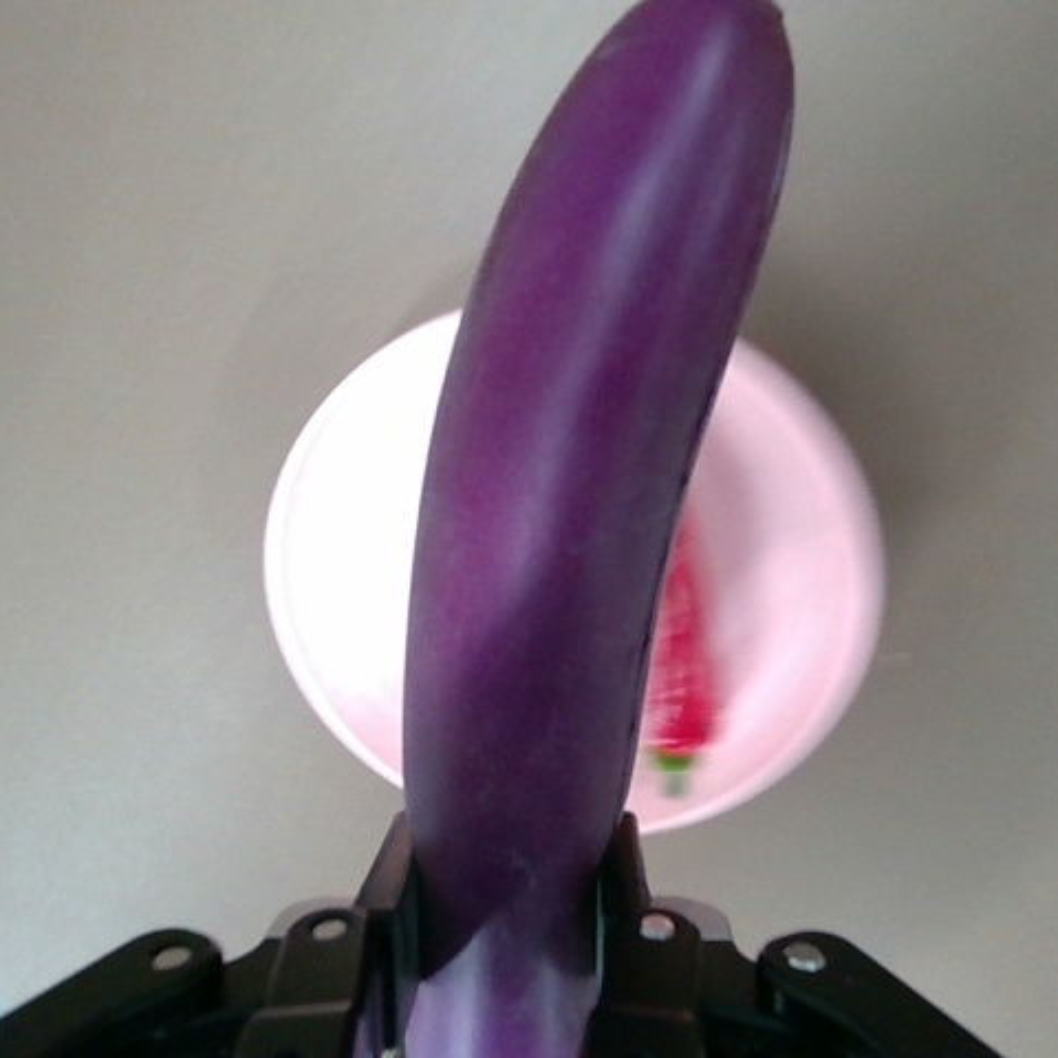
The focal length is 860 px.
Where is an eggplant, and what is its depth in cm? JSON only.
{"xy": [600, 314], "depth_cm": 10.1}
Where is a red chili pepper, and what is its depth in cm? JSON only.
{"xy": [679, 699], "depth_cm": 31.3}
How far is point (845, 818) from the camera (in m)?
0.34
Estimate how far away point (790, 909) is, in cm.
37.0
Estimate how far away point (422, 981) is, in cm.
13.7
